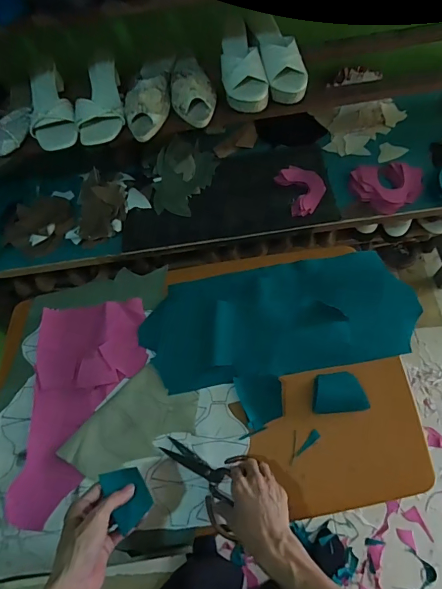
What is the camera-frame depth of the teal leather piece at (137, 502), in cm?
53.5
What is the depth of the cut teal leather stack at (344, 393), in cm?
68.5
